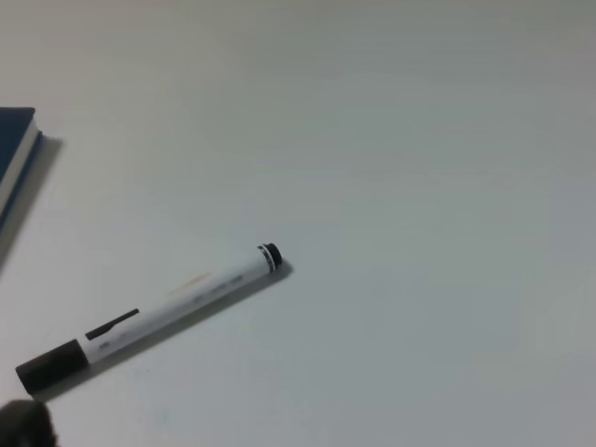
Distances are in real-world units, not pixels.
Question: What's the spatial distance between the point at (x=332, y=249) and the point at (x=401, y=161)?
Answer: 3.3 in.

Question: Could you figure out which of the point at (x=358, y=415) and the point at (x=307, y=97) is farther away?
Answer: The point at (x=307, y=97).

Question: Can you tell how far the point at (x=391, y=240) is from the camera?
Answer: 18.0 in.

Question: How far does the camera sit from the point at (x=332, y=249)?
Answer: 17.8 in.

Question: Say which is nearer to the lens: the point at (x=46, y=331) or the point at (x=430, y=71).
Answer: The point at (x=46, y=331).

